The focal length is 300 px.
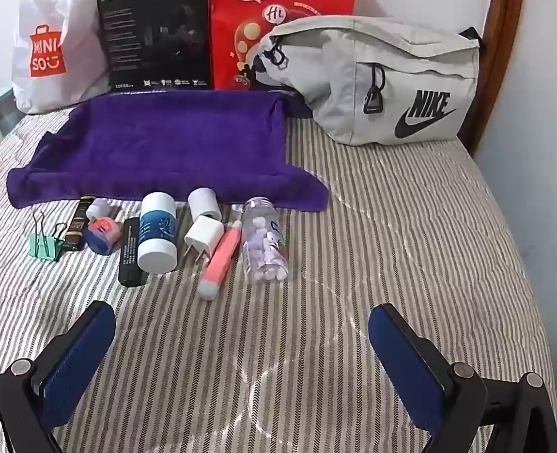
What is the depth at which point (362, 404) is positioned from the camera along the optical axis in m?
0.20

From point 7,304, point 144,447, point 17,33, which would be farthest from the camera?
point 17,33

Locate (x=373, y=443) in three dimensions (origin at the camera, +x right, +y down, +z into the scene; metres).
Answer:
(0.079, 0.165, 0.177)

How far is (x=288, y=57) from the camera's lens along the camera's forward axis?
362mm

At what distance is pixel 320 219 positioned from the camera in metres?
0.32

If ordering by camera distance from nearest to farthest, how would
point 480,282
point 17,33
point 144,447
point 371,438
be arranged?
point 144,447 < point 371,438 < point 480,282 < point 17,33

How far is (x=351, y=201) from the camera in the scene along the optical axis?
0.34 m

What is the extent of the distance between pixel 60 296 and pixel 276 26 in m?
0.43

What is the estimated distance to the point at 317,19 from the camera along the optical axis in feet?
1.01

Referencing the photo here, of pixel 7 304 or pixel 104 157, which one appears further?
pixel 104 157

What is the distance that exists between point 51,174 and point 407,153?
0.50m

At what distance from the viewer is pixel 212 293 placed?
243mm

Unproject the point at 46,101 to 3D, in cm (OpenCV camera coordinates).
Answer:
(-45.4, -25.0, 41.9)

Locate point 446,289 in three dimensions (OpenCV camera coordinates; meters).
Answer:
(0.177, 0.065, 0.271)

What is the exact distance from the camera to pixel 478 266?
0.960ft

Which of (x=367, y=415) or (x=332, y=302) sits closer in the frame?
(x=367, y=415)

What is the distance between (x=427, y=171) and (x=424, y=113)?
3.40 inches

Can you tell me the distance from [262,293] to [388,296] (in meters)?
0.12

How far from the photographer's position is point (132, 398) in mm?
181

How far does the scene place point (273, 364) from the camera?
21.7cm

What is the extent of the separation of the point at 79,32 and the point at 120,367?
53.1 centimetres

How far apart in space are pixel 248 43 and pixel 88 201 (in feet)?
1.12

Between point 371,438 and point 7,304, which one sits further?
point 7,304
